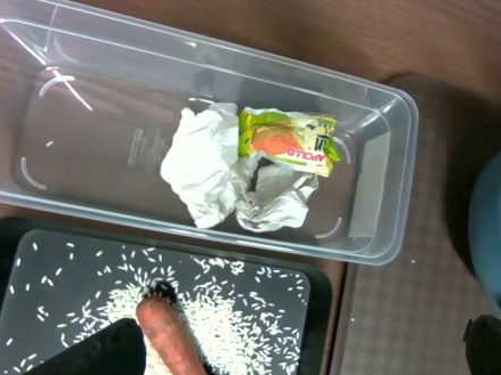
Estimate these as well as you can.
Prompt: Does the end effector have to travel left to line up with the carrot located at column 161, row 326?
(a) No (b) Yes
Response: b

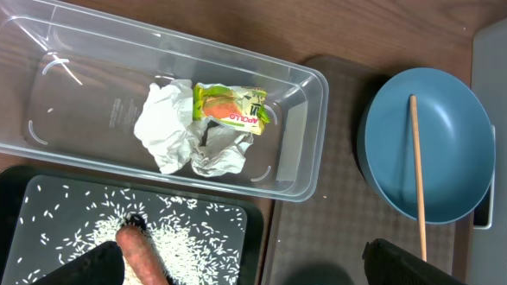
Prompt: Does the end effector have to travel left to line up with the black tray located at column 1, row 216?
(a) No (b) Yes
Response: b

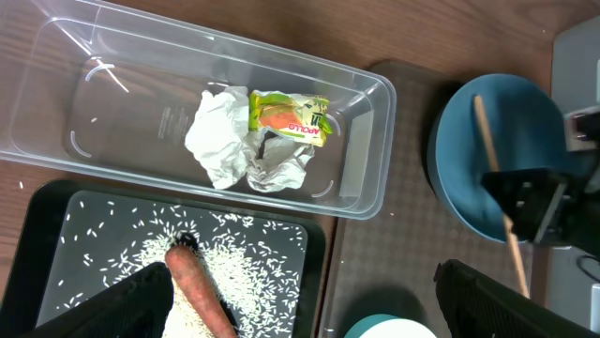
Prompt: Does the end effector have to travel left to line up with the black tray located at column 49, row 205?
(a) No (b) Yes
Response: b

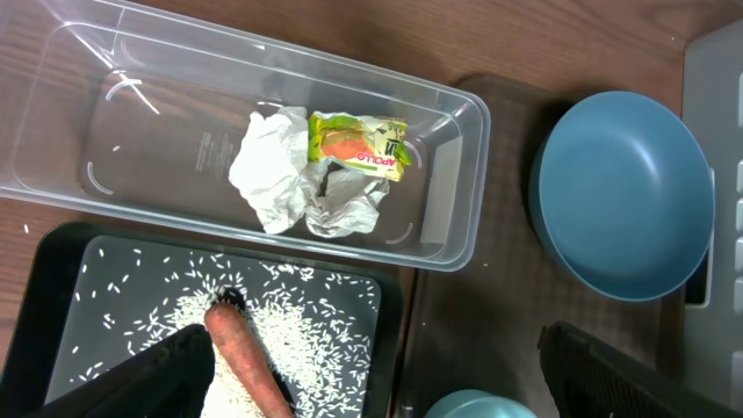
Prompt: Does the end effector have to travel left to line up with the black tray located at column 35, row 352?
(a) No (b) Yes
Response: b

